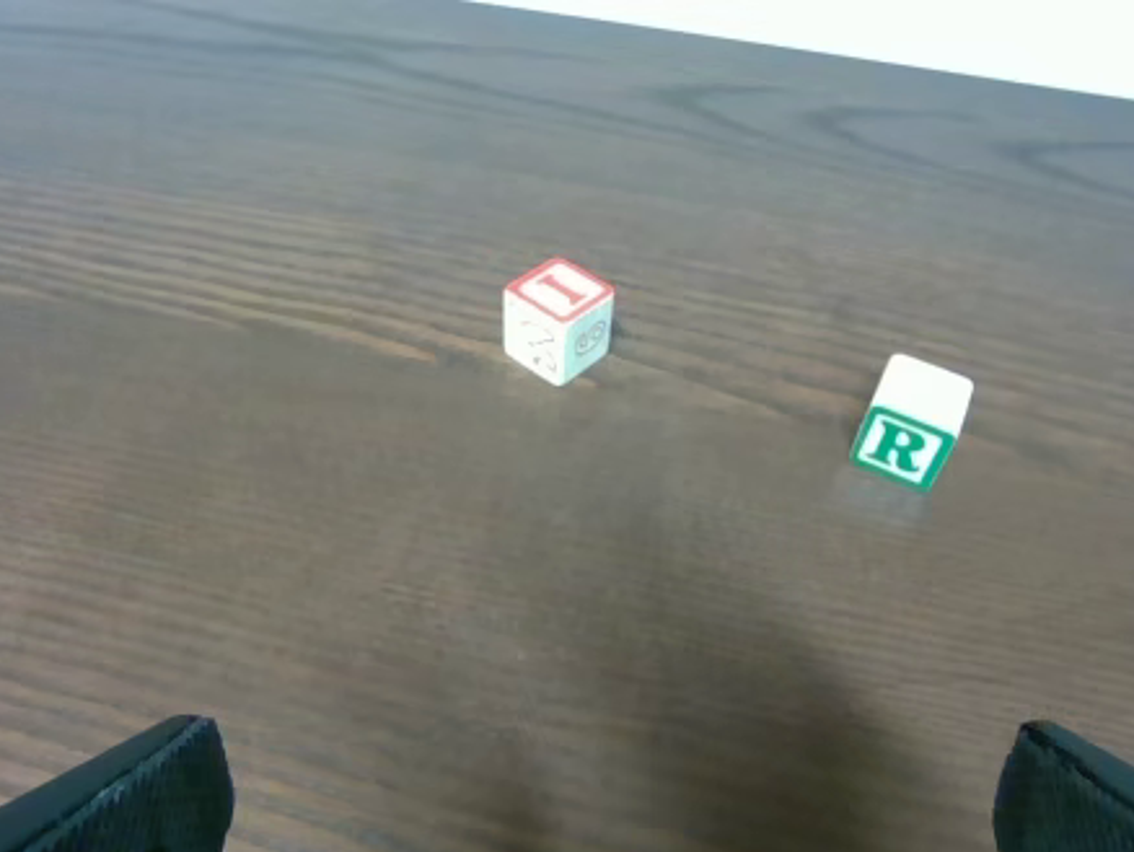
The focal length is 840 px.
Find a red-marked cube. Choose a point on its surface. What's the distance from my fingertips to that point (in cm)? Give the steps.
Where the fingertips would meet: at (598, 766), depth ≈ 9.5 cm
Red-marked cube: at (557, 299), depth ≈ 30.0 cm
Forward = object depth − fingertip depth = 30.0 − 9.5 = 20.5 cm
Right of the fingertips ≈ -1.7 cm
Down from the fingertips ≈ -9.4 cm
Distance = √(forward² + right² + down²) = √(20.5² + (-1.7)² + (-9.4)²) = 22.6 cm
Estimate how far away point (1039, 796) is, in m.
0.087
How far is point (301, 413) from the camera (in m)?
0.294
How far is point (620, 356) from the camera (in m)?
0.328
